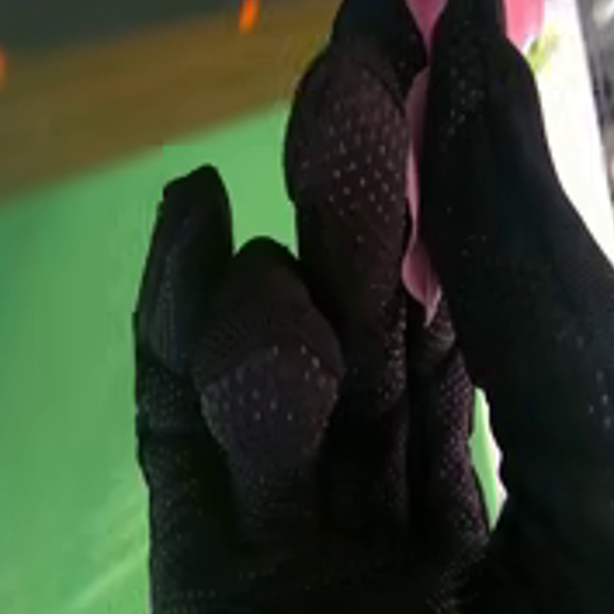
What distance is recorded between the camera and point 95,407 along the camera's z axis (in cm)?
38.5

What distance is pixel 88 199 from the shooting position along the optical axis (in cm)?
35.5

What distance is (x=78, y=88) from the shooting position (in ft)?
0.842

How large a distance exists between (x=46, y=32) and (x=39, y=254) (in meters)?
0.168

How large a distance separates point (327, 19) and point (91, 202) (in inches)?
8.82

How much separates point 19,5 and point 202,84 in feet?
0.422

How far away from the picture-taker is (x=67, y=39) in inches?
8.84

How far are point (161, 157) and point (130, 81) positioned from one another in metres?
0.098

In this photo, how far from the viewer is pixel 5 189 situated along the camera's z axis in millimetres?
308

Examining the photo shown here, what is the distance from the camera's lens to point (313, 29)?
1.048 feet

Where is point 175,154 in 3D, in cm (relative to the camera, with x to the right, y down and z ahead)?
(-12.2, -8.0, 37.4)

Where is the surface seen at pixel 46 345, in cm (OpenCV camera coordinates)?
(-22.9, 1.9, 36.1)

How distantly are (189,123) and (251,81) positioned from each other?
5.9 centimetres

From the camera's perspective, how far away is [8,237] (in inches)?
13.17

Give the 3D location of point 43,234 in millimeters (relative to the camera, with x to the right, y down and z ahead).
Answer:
(-223, -35, 346)

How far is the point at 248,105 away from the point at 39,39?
0.598 ft

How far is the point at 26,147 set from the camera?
0.918 feet

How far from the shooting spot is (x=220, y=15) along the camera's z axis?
0.259 m
